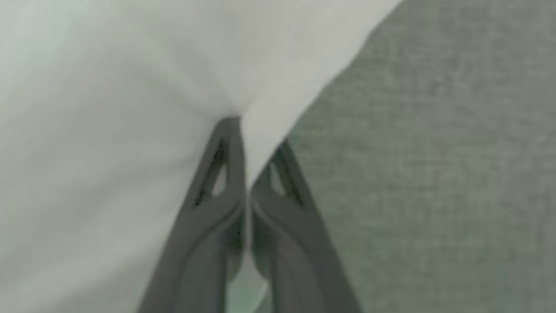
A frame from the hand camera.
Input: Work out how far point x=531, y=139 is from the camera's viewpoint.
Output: About 13.0 cm from the camera.
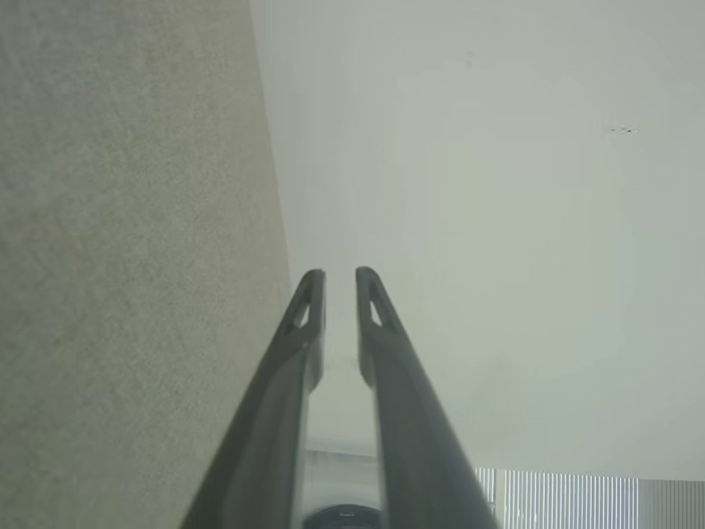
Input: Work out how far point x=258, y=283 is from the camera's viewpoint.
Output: About 32.3 cm from the camera.
